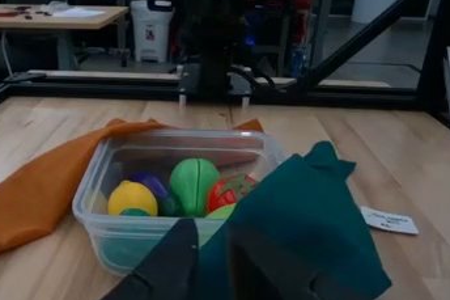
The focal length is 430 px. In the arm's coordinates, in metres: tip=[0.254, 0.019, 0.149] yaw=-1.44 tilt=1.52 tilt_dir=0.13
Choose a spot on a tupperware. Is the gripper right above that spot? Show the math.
Tupperware: pixel (123, 241)
Spot straight below the gripper: below the image
Offset right in the image ≈ -0.044 m
Offset up in the image ≈ 0.165 m
Image right, in the arm's axes = (cos(yaw), sin(yaw)) = (cos(-1.44), sin(-1.44)) = (0.130, -0.991)
Image up, in the arm's axes = (-sin(yaw), cos(yaw)) = (0.991, 0.130)
Move = offset right × image right + offset up × image up = -0.044 × (0.130, -0.991) + 0.165 × (0.991, 0.130) = (0.158, 0.065) m
Target = tip + move = (0.254, 0.019) + (0.158, 0.065) = (0.412, 0.084) m
Distance to move = √(0.158² + 0.065²) = 0.171 m
Lined up (within 0.02 m)? 0.171 ≥ 0.02, so no
